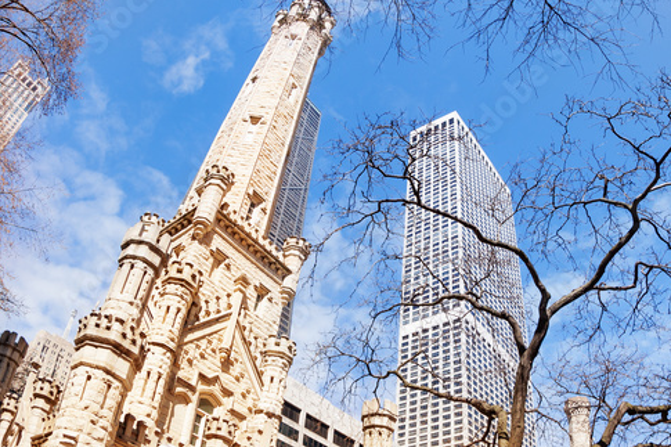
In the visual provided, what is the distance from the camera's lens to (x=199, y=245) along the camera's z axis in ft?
94.4

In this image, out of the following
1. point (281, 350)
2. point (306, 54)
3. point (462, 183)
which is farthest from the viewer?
point (306, 54)

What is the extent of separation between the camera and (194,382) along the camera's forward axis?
25.9 metres

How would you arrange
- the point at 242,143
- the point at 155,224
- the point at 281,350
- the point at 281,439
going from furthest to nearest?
the point at 281,439 > the point at 242,143 > the point at 281,350 > the point at 155,224

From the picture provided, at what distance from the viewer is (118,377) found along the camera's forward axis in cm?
1970

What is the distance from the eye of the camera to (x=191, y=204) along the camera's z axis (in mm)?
29941

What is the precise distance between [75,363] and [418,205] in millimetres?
12114

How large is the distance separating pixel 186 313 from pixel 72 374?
18.6 ft

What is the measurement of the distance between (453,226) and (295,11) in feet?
30.9

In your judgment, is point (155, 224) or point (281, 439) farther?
point (281, 439)

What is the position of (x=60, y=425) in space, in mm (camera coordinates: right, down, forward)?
(-7046, 5363, 18474)

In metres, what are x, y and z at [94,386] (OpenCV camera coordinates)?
(-6.42, 4.54, 19.23)

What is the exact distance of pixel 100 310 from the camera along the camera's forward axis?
66.6 ft

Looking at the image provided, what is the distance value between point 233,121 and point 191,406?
15923 mm

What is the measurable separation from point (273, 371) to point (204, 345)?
2913 mm

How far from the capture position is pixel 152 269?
22535 millimetres

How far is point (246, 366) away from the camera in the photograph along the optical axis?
2849cm

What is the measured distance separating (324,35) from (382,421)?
770 inches

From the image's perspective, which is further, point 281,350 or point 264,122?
point 264,122

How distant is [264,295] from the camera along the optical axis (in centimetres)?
3153

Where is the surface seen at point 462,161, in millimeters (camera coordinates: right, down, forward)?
(2632, -1238, 13592)

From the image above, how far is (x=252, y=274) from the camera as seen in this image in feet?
101

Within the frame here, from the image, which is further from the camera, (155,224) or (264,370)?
(264,370)
